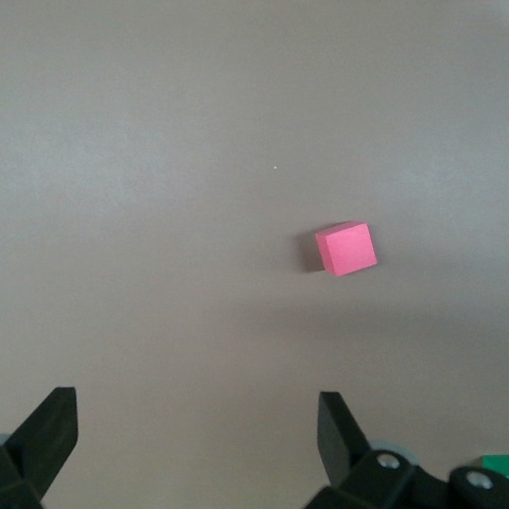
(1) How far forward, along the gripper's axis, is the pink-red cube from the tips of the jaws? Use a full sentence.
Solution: The gripper's remaining advance to be level with the pink-red cube is 400 mm.
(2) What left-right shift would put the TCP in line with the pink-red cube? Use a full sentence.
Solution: The TCP must translate sideways to align with the pink-red cube, by 176 mm to the right.
